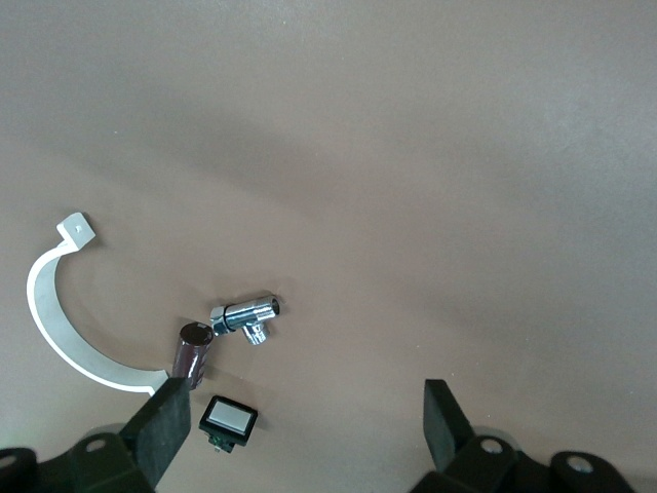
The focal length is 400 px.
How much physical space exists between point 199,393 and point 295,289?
0.569ft

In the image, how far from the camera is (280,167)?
29.5cm

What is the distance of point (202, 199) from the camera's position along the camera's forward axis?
12.47 inches

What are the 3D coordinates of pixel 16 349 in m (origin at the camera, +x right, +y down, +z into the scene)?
(-0.341, 0.107, 0.427)

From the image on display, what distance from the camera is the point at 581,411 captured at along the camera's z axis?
34.6 cm

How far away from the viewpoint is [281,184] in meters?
0.301

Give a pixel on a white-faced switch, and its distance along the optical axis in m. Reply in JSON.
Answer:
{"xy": [228, 421], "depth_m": 0.390}

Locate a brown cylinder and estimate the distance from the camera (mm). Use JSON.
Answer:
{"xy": [193, 349], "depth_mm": 352}

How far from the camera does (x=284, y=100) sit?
27.5cm

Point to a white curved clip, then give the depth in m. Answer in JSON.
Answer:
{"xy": [62, 329], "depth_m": 0.390}

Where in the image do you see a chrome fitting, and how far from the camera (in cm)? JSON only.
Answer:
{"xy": [246, 315], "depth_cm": 33.5}

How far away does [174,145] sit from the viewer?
0.987 ft

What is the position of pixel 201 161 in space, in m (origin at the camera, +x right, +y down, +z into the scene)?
(-0.099, -0.068, 0.303)

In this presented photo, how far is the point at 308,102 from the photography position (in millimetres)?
273

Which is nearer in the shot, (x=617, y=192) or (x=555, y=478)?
(x=555, y=478)

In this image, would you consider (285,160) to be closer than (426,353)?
Yes

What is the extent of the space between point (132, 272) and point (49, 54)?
179 mm

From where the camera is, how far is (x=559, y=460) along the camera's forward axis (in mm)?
98

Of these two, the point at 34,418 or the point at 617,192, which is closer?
the point at 617,192

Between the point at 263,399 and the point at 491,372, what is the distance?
0.719ft

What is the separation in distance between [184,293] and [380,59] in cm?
25.3
